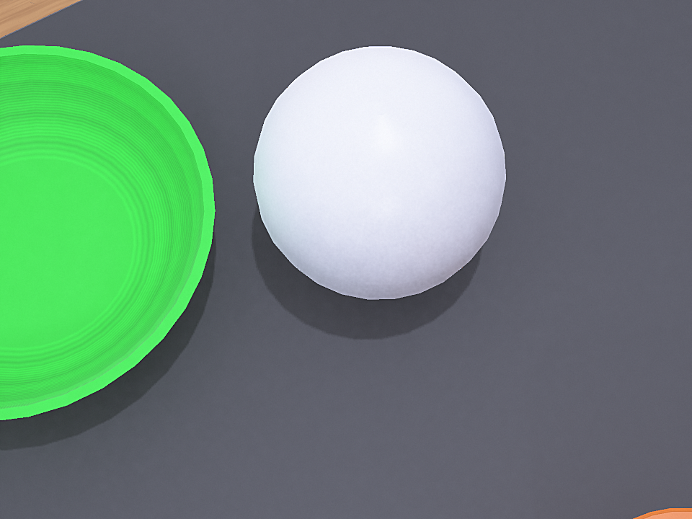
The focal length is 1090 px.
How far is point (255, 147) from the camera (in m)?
0.337
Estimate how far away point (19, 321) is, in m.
0.312
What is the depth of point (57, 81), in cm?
32.8
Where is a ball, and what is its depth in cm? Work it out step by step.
Position in the image: (379, 172)
Opposite edges: (290, 84), (468, 261)
Span in the image = √((468 − 290)² + (261 − 84)²) = 251 px
Actual span ≈ 6.5 cm
Depth = focal length × actual span / span in the image = 1090 × 6.5 / 251 = 28.2 cm
